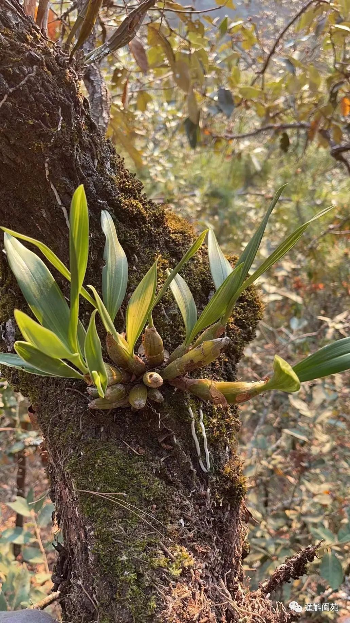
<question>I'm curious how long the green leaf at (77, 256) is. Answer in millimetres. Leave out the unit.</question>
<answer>100</answer>
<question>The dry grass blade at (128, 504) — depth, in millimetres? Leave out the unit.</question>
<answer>323</answer>
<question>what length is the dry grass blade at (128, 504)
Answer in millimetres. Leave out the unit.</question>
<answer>78</answer>
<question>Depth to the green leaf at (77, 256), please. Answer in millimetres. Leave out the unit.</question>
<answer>266</answer>
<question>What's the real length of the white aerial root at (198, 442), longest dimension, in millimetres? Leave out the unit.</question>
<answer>56</answer>
